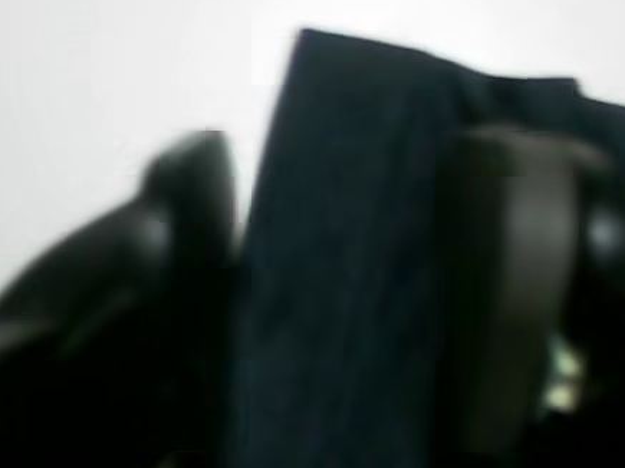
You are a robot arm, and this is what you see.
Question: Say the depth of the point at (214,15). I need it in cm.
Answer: 12.8 cm

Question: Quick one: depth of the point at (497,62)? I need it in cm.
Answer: 12.0 cm

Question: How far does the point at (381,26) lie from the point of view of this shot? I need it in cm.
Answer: 12.4 cm

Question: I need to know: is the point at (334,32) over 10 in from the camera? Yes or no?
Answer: no

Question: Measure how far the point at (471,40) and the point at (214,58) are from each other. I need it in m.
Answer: 0.041 m

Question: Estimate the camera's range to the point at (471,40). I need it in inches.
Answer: 4.8 in

